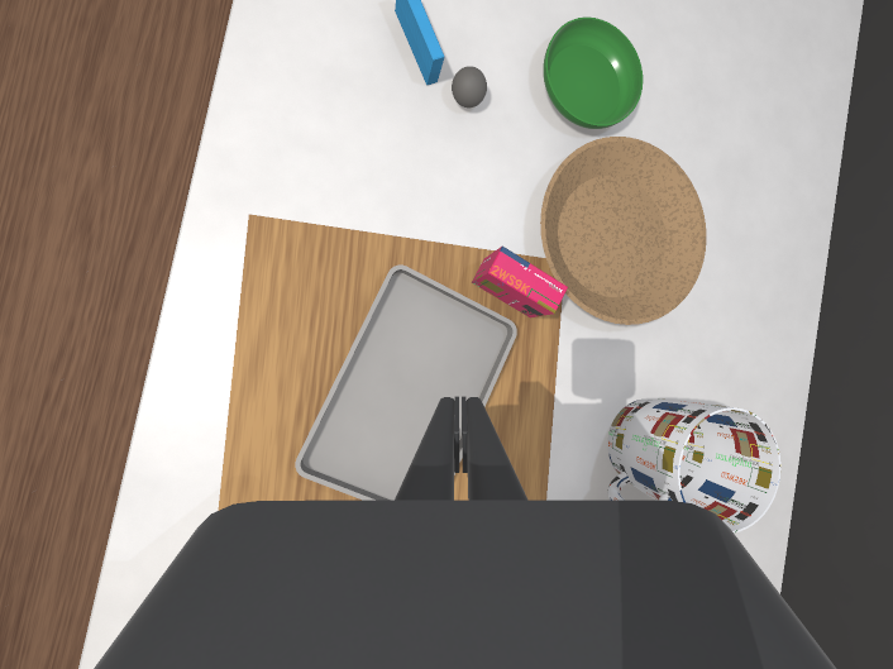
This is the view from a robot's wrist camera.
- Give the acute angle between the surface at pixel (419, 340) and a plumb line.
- 90°.
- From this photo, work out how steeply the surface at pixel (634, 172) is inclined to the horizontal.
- 41°.
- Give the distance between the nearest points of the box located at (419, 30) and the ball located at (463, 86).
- 1 cm.
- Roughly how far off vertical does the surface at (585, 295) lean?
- 49°.
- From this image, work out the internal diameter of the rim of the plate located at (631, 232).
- 16 cm.
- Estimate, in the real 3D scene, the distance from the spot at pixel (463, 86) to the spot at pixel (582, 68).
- 13 cm.
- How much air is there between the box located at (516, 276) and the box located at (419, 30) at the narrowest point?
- 16 cm.
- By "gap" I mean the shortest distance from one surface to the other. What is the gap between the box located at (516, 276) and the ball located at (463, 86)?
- 13 cm.
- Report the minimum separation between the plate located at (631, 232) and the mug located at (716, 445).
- 7 cm.
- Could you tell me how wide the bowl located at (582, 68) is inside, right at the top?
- 9 cm.
